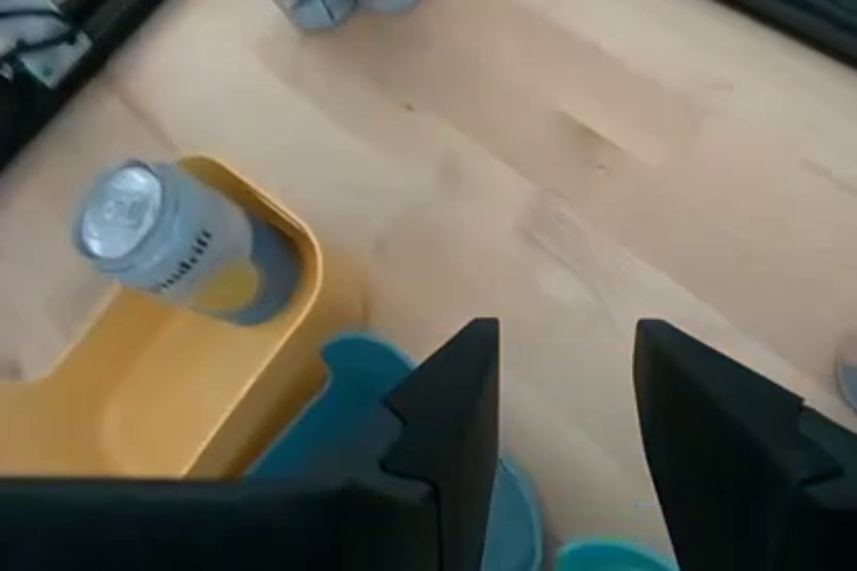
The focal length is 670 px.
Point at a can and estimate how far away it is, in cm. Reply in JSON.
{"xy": [165, 236], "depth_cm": 31.2}
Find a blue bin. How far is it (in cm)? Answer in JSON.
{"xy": [367, 363], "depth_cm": 32.7}
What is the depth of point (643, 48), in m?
0.416
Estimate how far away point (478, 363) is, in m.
0.085
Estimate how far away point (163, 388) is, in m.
0.423
